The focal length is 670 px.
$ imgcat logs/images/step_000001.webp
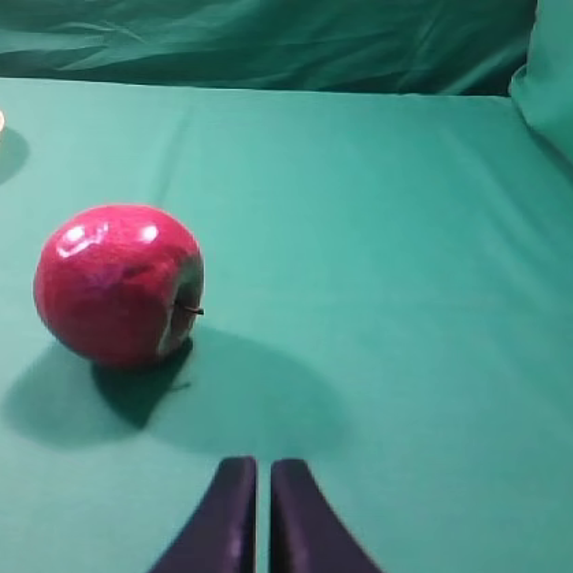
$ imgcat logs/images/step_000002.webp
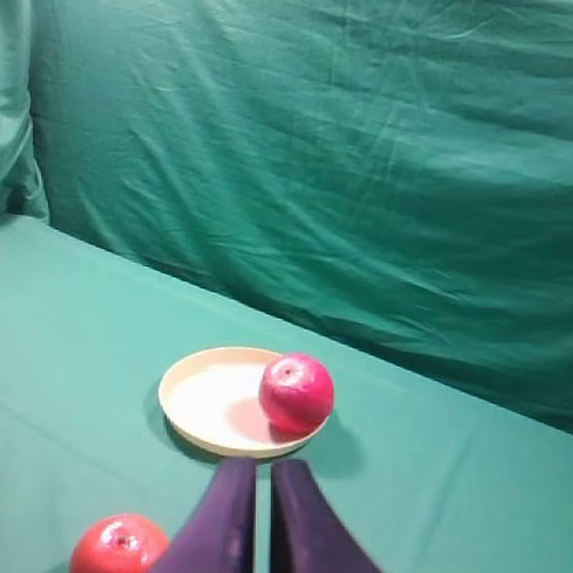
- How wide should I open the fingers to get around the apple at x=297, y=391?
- 3.0 inches
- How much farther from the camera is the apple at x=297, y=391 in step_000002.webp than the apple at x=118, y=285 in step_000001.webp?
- 14.3 inches
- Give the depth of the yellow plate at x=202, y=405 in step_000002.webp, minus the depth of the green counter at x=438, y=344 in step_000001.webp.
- 14.4 inches
